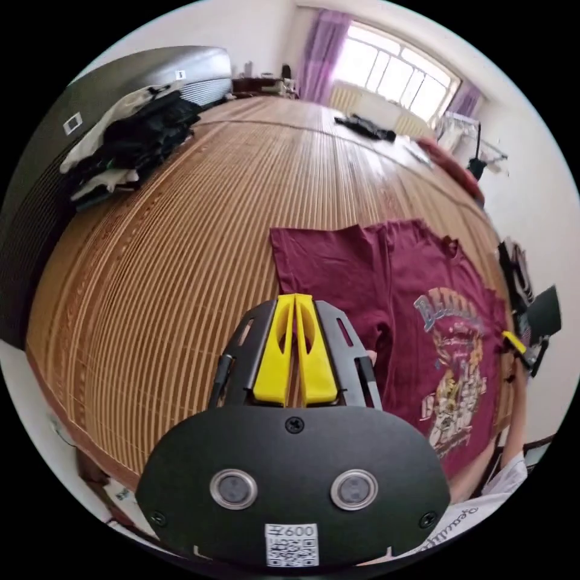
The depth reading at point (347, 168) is 428 millimeters.
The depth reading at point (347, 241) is 326 millimeters.
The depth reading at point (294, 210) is 331 millimeters.
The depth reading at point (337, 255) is 311 millimeters.
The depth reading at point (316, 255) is 303 millimeters.
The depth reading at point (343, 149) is 481 millimeters.
